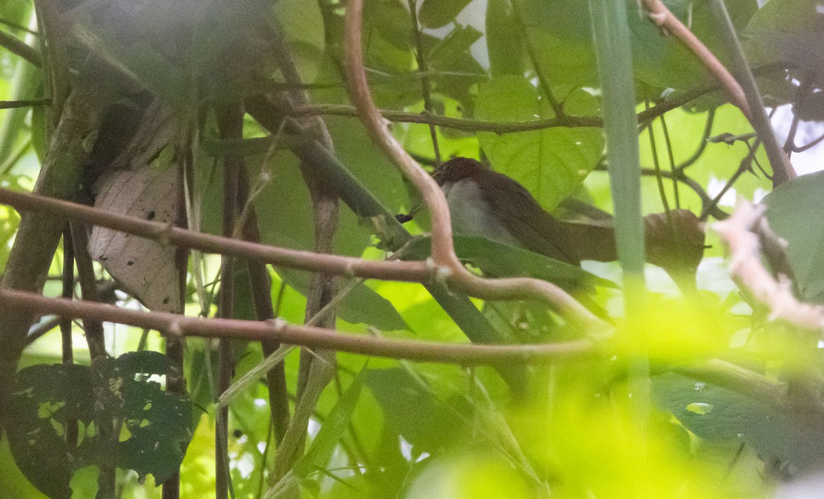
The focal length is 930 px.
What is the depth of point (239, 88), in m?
0.523
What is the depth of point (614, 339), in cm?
38.5
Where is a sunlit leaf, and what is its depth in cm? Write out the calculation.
Location: (537, 148)
Endpoints: (481, 86), (580, 183)
Size in the image = √((580 − 481)² + (183 − 86)²) = 139 px
True size ≈ 8.8 cm
Depth = focal length × true size ÷ size in the image = 930 × 8.8 ÷ 139 = 58.9 cm
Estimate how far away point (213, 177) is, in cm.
56.6
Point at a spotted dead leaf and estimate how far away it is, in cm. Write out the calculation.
Location: (135, 250)
Endpoints: (130, 170), (152, 309)
Size in the image = √((152 − 130)² + (309 − 170)²) = 141 px
True size ≈ 7.5 cm
Depth = focal length × true size ÷ size in the image = 930 × 7.5 ÷ 141 = 49.5 cm
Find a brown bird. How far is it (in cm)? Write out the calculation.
Location: (500, 210)
Endpoints: (436, 170), (579, 258)
Size in the image = √((579 − 436)² + (258 − 170)²) = 168 px
True size ≈ 10.7 cm
Depth = focal length × true size ÷ size in the image = 930 × 10.7 ÷ 168 = 59.2 cm
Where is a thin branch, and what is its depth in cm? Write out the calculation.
Location: (452, 120)
Endpoints: (294, 111), (670, 107)
Size in the image = √((670 − 294)² + (111 − 107)²) = 376 px
True size ≈ 22.3 cm
Depth = focal length × true size ÷ size in the image = 930 × 22.3 ÷ 376 = 55.2 cm
